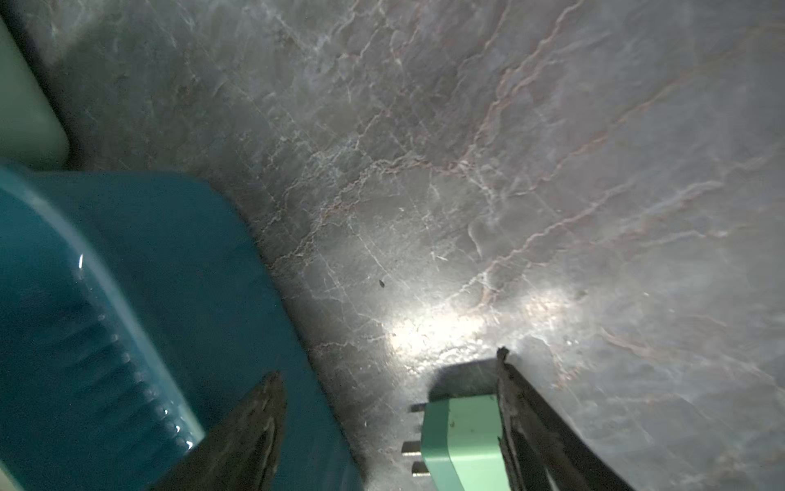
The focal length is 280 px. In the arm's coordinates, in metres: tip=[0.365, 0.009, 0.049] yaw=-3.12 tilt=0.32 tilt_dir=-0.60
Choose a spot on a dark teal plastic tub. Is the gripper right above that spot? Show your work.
Dark teal plastic tub: pixel (99, 408)
Spot straight below the gripper: (409, 329)
Error right in the picture ≈ -0.182 m
Error up in the picture ≈ -0.064 m
Picture right, in the arm's axes = (cos(yaw), sin(yaw)) = (cos(-3.12), sin(-3.12)) = (-1.000, -0.022)
Picture up, in the arm's axes = (-sin(yaw), cos(yaw)) = (0.022, -1.000)
Move = error right · picture right + error up · picture up = -0.182 · (-1.000, -0.022) + (-0.064) · (0.022, -1.000) = (0.181, 0.068) m
Goal = tip + move = (0.365, 0.009) + (0.181, 0.068) = (0.546, 0.077) m
Distance to move = √(0.181² + 0.068²) = 0.193 m
Lined up (within 0.02 m)? 0.193 ≥ 0.02, so no
